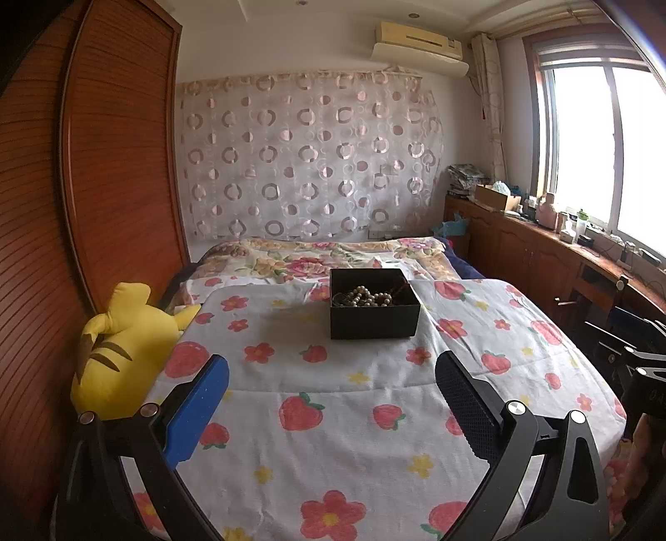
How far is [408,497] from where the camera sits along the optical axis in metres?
0.16

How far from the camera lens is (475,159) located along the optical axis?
2.04m

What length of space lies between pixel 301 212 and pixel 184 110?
4.795 feet

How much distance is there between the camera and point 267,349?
1.159ft

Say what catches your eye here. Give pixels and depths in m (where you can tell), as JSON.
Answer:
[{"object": "circle-patterned curtain", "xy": [308, 154], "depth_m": 1.920}, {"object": "strawberry quilt", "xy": [333, 425], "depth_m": 0.245}, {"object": "pearl bead strand", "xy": [369, 296]}, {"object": "wooden wardrobe", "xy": [117, 158]}, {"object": "floral bedspread", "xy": [316, 260], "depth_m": 1.342}, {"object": "yellow plush toy", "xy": [121, 350], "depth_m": 0.436}]

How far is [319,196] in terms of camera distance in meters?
2.10

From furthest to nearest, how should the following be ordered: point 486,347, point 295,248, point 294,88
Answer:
point 294,88 → point 295,248 → point 486,347

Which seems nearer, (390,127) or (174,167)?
(174,167)

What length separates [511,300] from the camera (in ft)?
1.49

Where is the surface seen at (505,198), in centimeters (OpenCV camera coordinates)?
(125.0, -61.0, 146.7)

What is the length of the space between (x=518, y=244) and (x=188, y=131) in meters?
2.68

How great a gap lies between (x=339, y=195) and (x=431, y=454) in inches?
83.66

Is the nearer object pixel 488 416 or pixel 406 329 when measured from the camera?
pixel 488 416

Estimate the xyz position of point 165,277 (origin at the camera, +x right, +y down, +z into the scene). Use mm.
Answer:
(-781, -25, 1012)

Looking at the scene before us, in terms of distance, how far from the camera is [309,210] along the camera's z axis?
2142 mm

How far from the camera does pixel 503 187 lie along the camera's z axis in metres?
1.51

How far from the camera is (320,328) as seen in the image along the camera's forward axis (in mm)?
397

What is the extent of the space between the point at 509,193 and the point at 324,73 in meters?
1.75
